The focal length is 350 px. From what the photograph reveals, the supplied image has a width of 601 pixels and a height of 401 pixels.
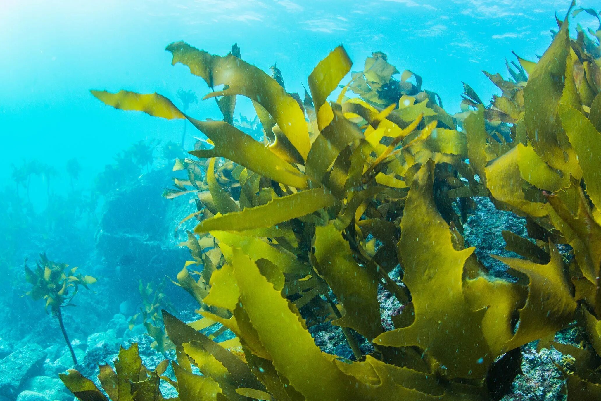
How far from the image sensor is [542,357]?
2.27ft

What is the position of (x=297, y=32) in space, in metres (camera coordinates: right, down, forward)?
(-0.27, -14.70, 31.01)

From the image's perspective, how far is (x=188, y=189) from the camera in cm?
333

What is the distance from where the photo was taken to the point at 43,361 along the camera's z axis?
9657 mm

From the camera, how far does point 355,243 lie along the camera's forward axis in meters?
0.68

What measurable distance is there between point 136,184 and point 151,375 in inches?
688

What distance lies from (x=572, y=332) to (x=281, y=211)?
632 mm

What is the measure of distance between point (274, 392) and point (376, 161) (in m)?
0.43

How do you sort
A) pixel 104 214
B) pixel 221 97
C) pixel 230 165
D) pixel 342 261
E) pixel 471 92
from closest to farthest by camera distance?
pixel 342 261, pixel 221 97, pixel 471 92, pixel 230 165, pixel 104 214

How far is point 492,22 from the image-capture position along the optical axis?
24.7 metres

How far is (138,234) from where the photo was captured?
1442cm

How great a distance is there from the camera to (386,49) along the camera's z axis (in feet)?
109

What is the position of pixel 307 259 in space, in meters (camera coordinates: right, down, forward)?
(0.01, 0.13, 0.79)

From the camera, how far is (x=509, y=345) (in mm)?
456

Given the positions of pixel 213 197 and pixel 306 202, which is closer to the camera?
pixel 306 202

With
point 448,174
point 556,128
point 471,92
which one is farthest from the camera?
point 471,92

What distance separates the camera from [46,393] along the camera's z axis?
312 inches

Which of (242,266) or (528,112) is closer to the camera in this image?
(242,266)

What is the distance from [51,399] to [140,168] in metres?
15.6

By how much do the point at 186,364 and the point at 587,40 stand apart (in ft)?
8.61

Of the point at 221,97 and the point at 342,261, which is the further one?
the point at 221,97

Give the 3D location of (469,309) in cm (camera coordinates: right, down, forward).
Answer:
(22, 14, 46)

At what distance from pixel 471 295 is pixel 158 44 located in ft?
183
